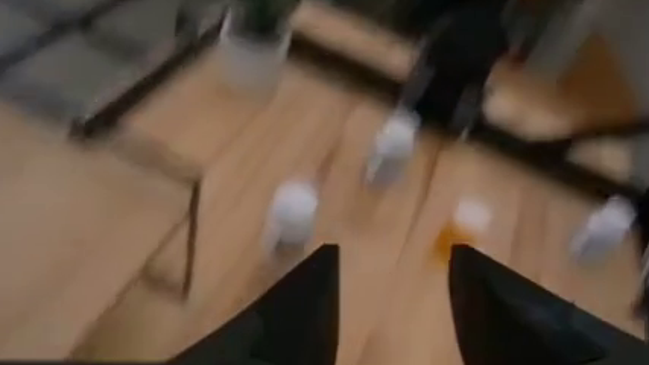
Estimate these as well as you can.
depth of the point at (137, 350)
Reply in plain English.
The z-distance from the camera to the point at (137, 350) is 45.2 centimeters.

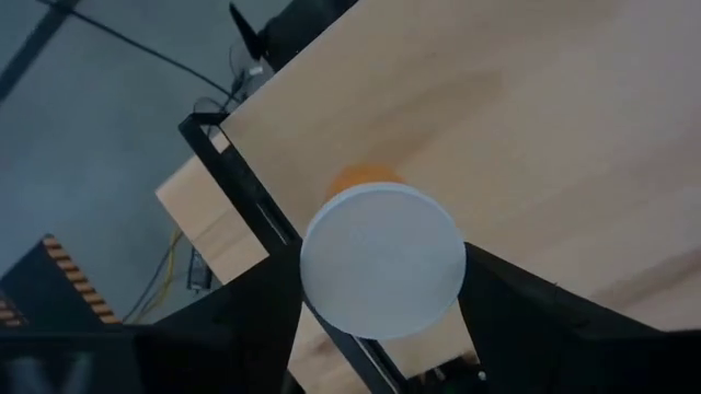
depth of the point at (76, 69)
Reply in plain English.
The z-distance from the camera to the point at (76, 69) is 137.9 centimeters.

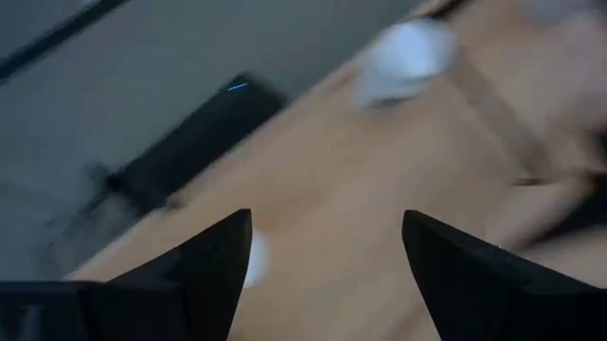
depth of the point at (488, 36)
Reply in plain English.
The z-distance from the camera to the point at (488, 36) is 38.5 centimeters.

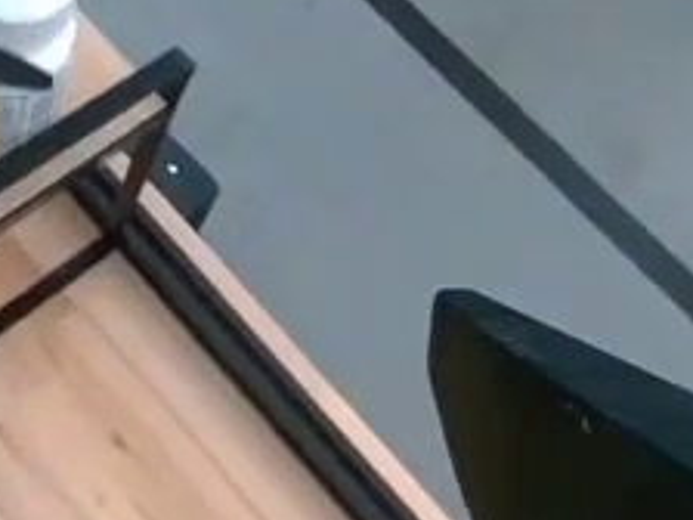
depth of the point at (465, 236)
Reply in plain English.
The z-distance from the camera to the point at (465, 236) is 167.2 centimeters.

